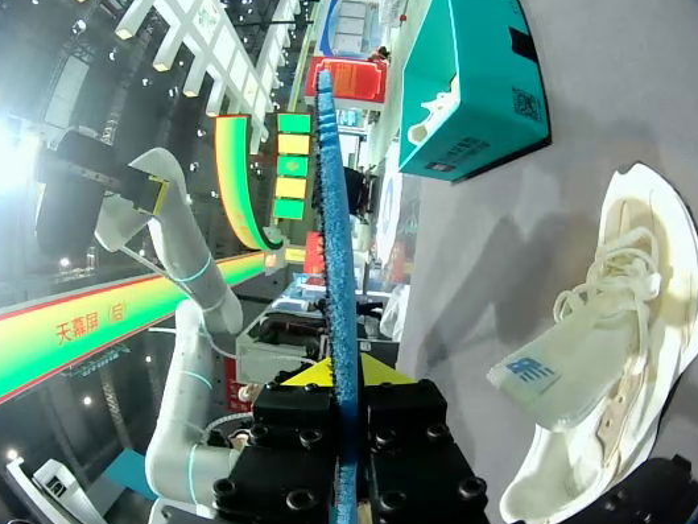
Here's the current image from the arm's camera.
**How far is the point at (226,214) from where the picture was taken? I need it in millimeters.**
Approximately 7548mm

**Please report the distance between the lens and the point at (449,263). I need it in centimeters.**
Approximately 62.1cm

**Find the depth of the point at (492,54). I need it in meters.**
Approximately 0.255m

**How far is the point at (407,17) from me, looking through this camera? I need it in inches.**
Approximately 163.3in

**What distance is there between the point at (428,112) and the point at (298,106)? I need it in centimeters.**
Approximately 811.3cm

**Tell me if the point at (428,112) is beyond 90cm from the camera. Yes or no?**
No

